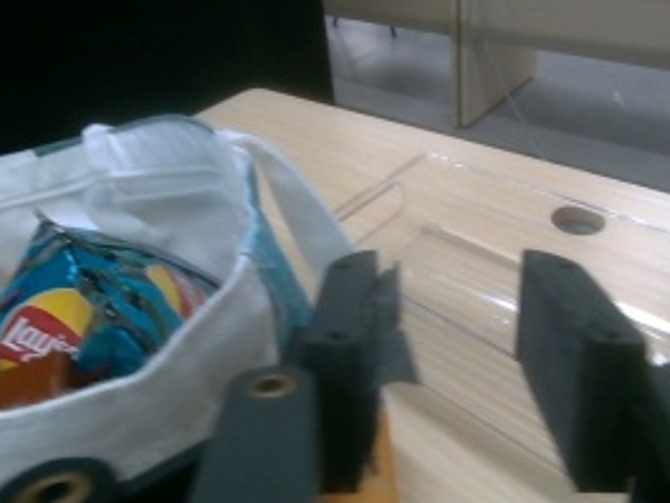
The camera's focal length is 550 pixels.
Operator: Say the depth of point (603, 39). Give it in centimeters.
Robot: 147
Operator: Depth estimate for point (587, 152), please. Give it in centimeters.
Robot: 174
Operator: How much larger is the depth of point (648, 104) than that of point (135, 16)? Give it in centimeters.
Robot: 55
